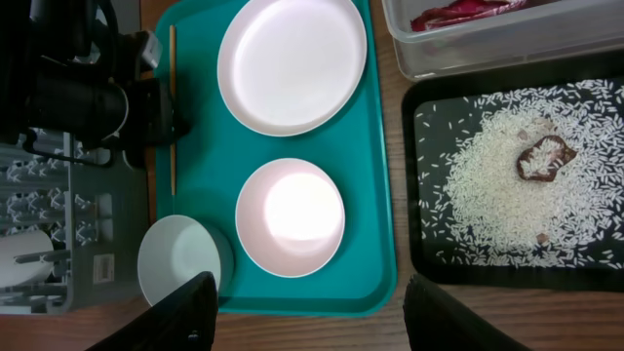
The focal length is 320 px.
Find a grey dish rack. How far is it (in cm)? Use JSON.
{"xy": [79, 201], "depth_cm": 36.2}
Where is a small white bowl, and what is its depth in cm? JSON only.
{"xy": [289, 205], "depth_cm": 35.7}
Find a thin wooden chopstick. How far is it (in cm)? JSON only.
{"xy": [172, 27], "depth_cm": 44.8}
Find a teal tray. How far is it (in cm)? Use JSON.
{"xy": [224, 151], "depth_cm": 40.7}
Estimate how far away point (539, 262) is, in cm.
28.4
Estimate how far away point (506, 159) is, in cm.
29.8
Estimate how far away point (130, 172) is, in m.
0.43
